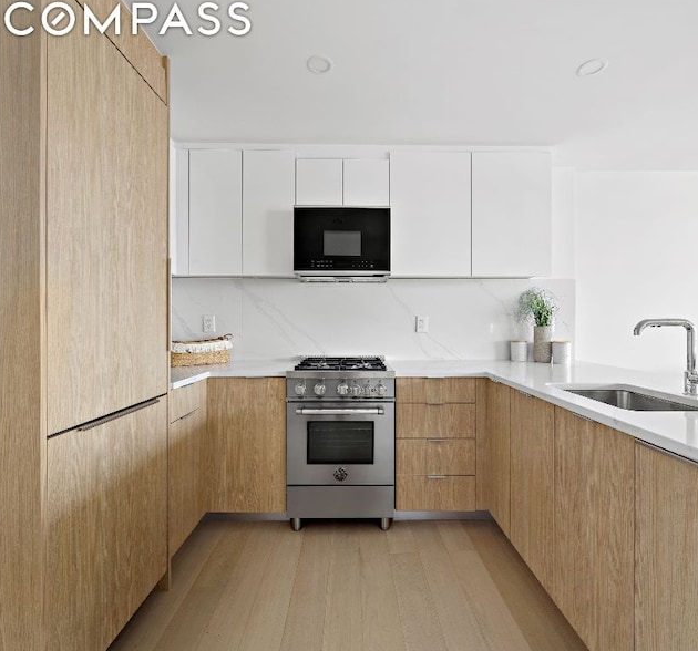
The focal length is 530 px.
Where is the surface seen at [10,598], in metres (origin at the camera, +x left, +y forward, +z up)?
(0.83, 1.31, -0.67)

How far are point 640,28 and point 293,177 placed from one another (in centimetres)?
194

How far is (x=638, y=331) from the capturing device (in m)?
2.01

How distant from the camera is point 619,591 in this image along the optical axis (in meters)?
1.44

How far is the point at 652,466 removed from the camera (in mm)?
1304

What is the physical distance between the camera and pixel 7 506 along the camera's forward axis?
131 cm

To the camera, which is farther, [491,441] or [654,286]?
[654,286]

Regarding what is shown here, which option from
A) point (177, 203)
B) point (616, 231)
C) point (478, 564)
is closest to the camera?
point (478, 564)

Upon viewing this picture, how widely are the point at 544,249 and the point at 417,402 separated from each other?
129 centimetres

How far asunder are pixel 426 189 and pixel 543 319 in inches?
45.2

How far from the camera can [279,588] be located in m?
2.29

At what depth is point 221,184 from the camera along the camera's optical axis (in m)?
3.29

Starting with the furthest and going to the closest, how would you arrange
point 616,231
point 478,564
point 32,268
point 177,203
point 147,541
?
1. point 616,231
2. point 177,203
3. point 478,564
4. point 147,541
5. point 32,268

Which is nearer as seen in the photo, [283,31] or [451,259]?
[283,31]

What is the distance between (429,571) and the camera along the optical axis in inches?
95.7

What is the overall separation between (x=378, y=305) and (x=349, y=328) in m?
0.25

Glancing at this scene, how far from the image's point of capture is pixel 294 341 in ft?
11.8

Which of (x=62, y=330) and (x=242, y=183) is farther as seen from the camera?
(x=242, y=183)

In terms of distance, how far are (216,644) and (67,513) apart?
0.83 metres

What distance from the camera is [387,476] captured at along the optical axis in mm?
2963

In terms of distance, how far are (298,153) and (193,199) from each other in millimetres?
715

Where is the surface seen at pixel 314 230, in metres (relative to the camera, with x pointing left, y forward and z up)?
(0.21, 3.16, 0.56)

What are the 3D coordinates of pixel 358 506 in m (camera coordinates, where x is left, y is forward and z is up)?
(-0.05, 2.95, -1.01)
